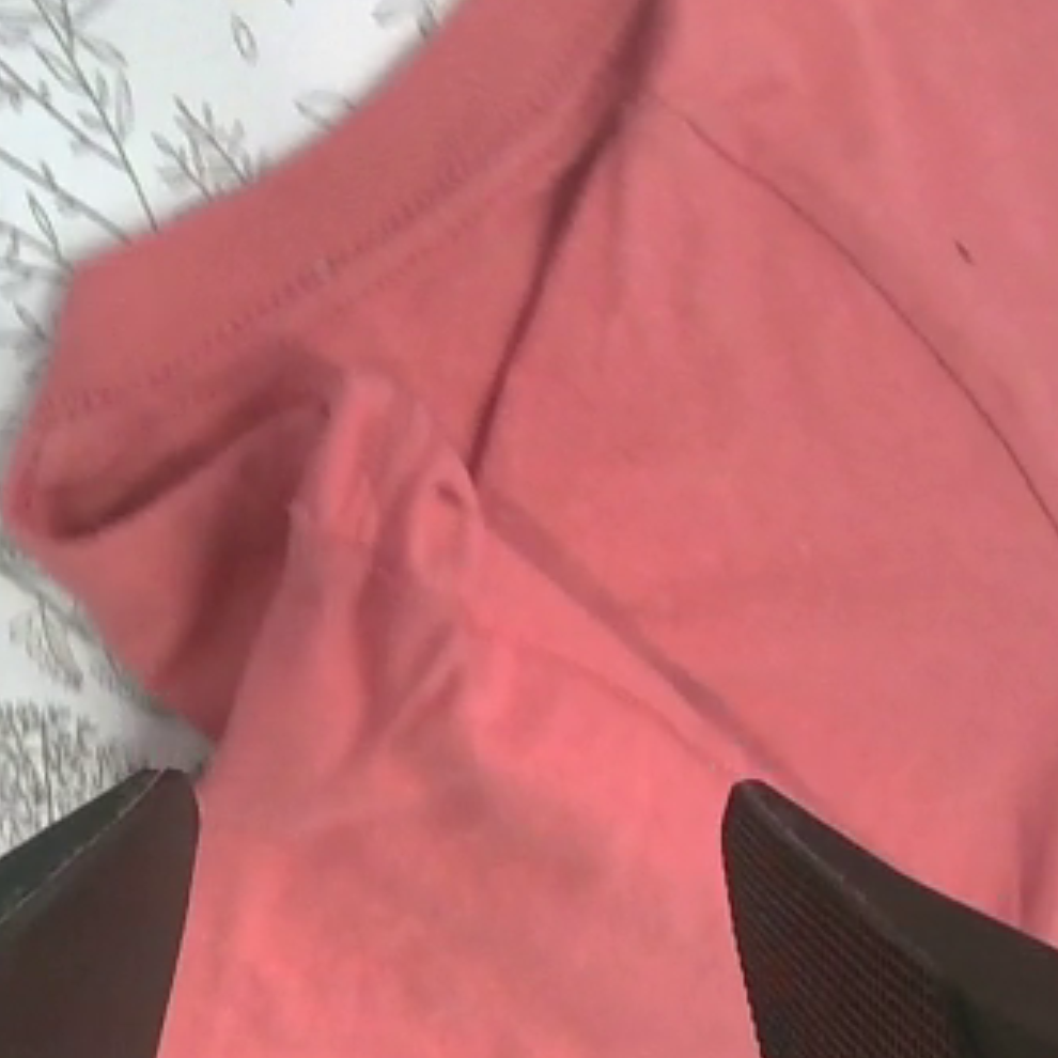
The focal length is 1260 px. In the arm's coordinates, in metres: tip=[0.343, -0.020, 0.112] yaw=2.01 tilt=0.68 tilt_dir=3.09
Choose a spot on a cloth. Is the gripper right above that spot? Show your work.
Cloth: at (774, 370)
Going straight down, the gripper lands at: (305, 653)
Gap right in the picture ≈ 0.098 m
Gap up in the picture ≈ 0.044 m
Picture right, in the arm's axes = (cos(yaw), sin(yaw)) = (cos(2.01), sin(2.01)) = (-0.425, 0.905)
Picture up, in the arm's axes = (-sin(yaw), cos(yaw)) = (-0.905, -0.425)
Move = gap right × picture right + gap up × picture up = 0.098 × (-0.425, 0.905) + 0.044 × (-0.905, -0.425) = (-0.081, 0.070) m
Target = tip + move = (0.343, -0.020) + (-0.081, 0.070) = (0.262, 0.050) m
Length of the move = √((-0.081)² + 0.070²) = 0.107 m
Lined up (within 0.02 m)? 0.107 ≥ 0.02, so no
